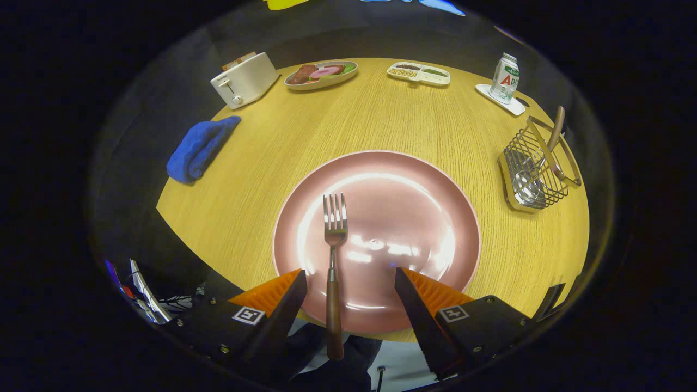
the pink plate at (414, 196) depth from viewpoint: 6.9 in
farther object (the fork at (334, 256) | the surface at (268, 105)): the surface at (268, 105)
estimated depth of the surface at (352, 240): 6.8 in
measured depth of the surface at (438, 290): 3.8 in
the surface at (212, 173) vs the surface at (494, 153) depth delta: 2.6 in
